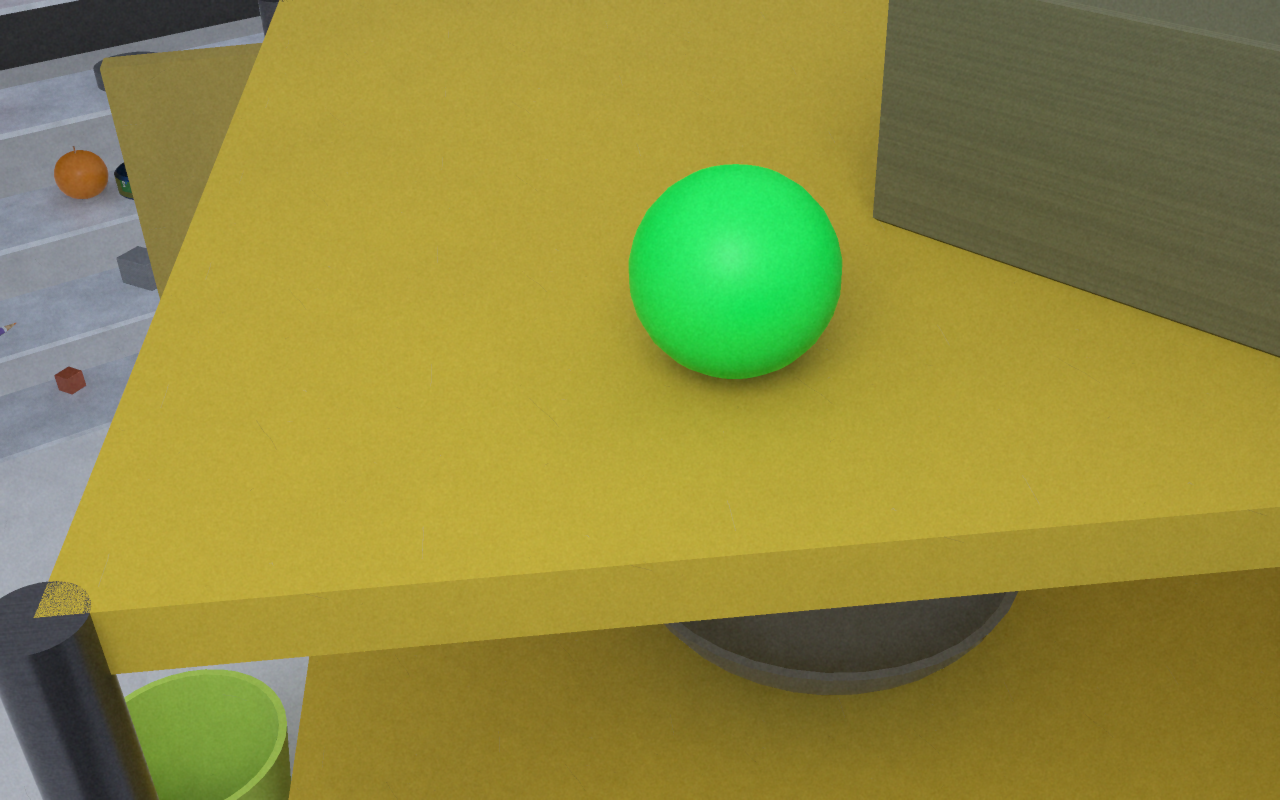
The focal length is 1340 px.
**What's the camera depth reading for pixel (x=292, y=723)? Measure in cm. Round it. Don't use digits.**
sixty-three centimetres

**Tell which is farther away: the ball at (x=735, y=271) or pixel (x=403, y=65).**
pixel (x=403, y=65)

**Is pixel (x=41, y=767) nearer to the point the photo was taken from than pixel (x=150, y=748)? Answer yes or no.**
yes

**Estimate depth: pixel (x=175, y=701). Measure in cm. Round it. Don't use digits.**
fifty-three centimetres

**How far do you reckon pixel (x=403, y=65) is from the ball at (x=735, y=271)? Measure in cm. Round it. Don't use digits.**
twenty-one centimetres

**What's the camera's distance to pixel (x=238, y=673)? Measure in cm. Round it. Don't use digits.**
fifty-three centimetres

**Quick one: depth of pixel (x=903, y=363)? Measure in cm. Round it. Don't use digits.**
twenty-six centimetres

